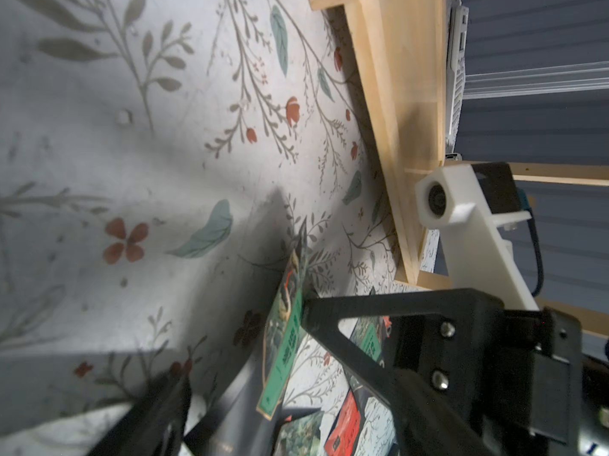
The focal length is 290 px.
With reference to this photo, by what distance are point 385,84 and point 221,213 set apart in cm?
11.7

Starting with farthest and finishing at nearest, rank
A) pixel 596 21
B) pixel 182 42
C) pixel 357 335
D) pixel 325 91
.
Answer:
pixel 596 21
pixel 357 335
pixel 325 91
pixel 182 42

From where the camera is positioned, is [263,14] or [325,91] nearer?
[263,14]

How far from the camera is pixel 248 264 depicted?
12.1 cm

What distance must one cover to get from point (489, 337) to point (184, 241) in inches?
5.43

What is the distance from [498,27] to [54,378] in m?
0.76

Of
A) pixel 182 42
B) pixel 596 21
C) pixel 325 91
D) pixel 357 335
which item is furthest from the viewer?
pixel 596 21

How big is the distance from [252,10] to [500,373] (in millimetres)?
171

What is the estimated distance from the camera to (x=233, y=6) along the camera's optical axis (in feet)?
0.31

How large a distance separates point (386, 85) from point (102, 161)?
148 millimetres

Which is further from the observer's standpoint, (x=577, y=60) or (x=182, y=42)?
(x=577, y=60)

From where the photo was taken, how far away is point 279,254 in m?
0.14

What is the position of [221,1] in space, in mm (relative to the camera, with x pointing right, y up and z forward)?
(-27, 68, 90)

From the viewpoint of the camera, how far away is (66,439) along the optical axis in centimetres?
7.0

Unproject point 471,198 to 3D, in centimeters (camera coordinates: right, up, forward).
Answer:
(9.5, 1.6, 17.3)

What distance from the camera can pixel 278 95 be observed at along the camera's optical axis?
12.2cm

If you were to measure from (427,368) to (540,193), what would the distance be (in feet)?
2.31

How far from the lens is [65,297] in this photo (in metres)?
0.07

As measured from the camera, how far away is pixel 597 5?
0.49 m

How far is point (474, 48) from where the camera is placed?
0.63 metres

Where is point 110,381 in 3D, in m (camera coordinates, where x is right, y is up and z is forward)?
(-0.054, -0.040, 0.077)

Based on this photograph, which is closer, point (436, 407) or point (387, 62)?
point (436, 407)

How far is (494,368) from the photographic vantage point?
13.5 cm
